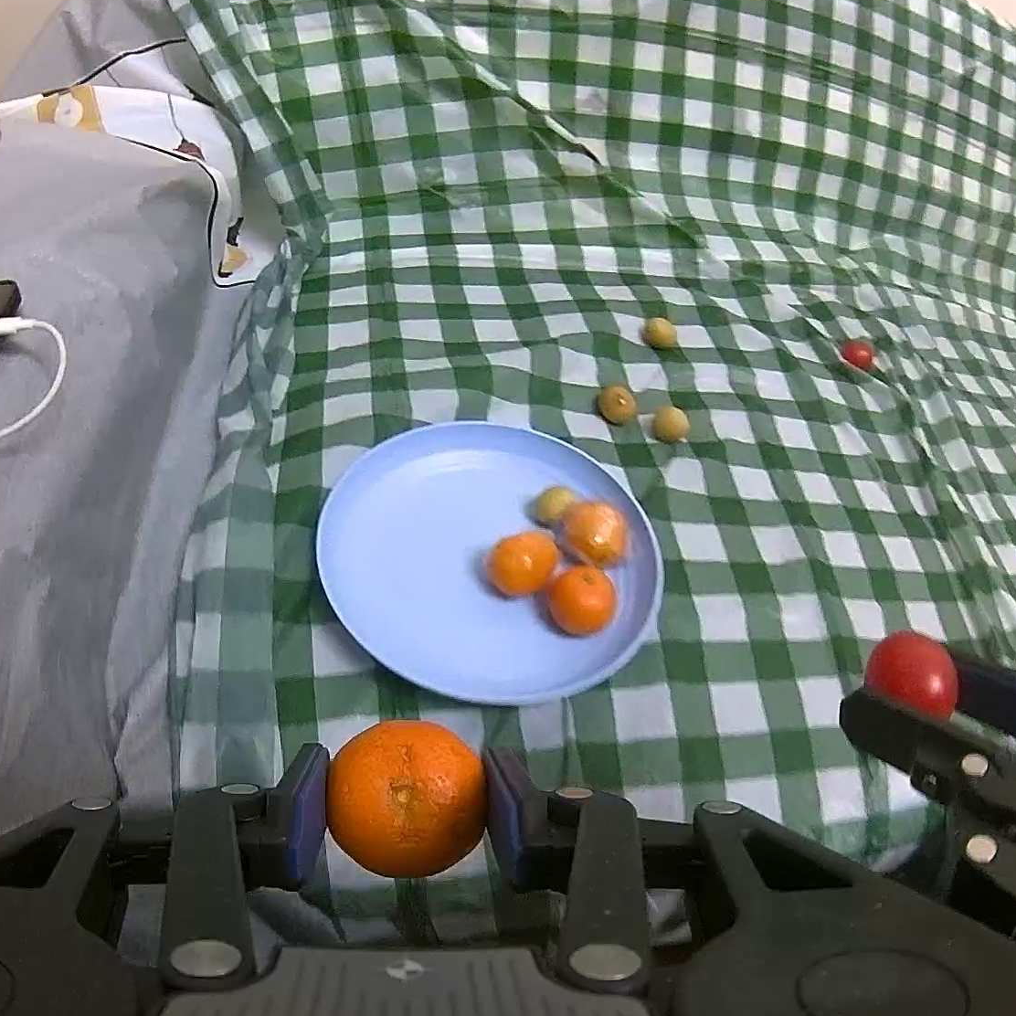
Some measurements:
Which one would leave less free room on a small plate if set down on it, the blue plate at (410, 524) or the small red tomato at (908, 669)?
The blue plate.

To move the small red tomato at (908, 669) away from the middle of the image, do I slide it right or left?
Right.

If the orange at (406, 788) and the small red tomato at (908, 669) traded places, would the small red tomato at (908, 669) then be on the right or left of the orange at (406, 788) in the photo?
Left.

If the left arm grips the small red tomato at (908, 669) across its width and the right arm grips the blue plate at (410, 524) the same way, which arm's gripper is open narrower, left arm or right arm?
Left arm.

